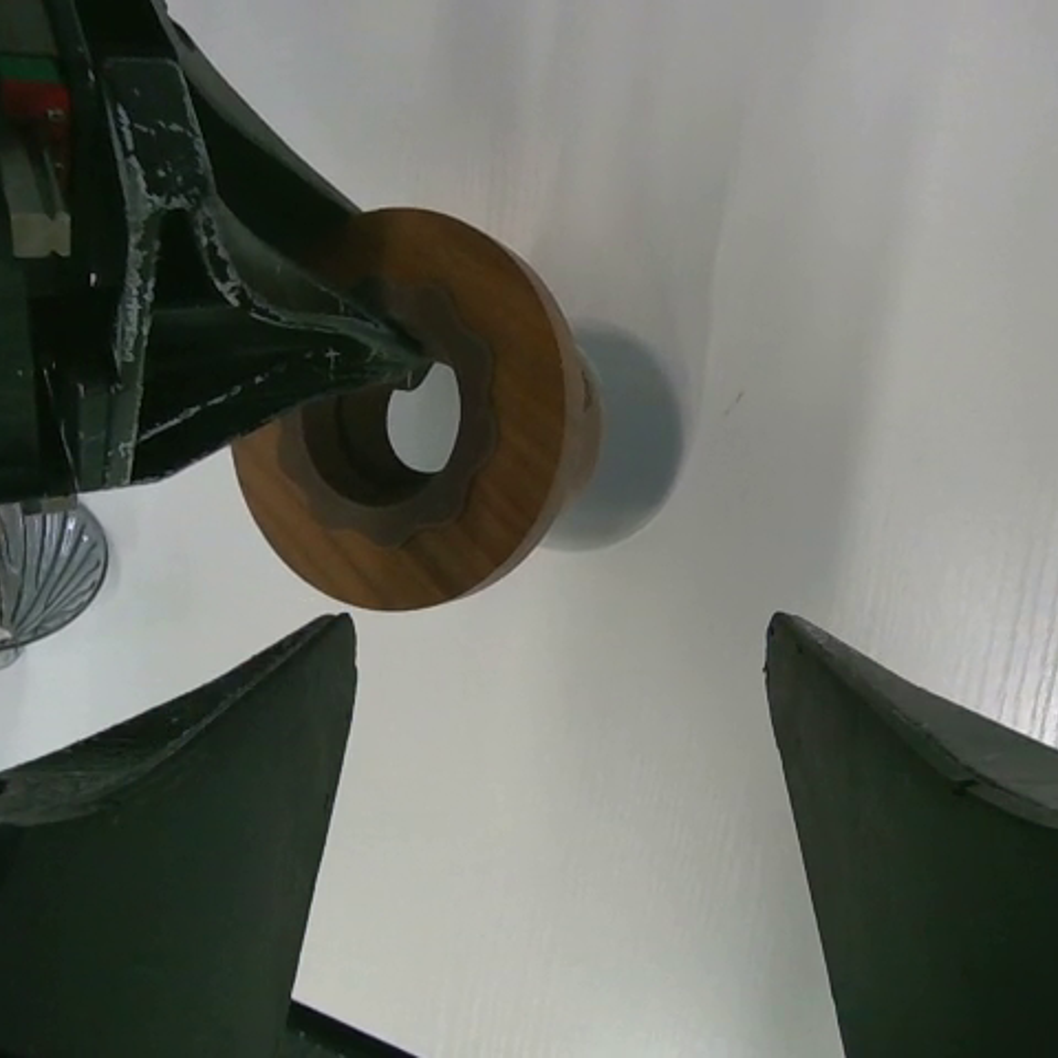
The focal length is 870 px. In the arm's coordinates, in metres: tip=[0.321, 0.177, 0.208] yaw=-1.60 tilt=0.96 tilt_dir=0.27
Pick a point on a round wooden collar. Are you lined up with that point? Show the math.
Round wooden collar: pixel (382, 534)
Where the gripper would land if lowered straight down: (764, 581)
Error right in the image ~ -0.066 m
Error up in the image ~ 0.017 m
Image right, in the arm's axes = (cos(yaw), sin(yaw)) = (cos(-1.60), sin(-1.60)) = (-0.029, -1.000)
Image up, in the arm's axes = (-sin(yaw), cos(yaw)) = (1.000, -0.029)
Move = error right * image right + error up * image up = -0.066 * (-0.029, -1.000) + 0.017 * (1.000, -0.029) = (0.019, 0.066) m
New position = tip + move = (0.321, 0.177) + (0.019, 0.066) = (0.340, 0.243) m
Length of the move = sqrt(0.019**2 + 0.066**2) = 0.069 m
Lined up (within 0.02 m)? 0.069 >= 0.02, so no
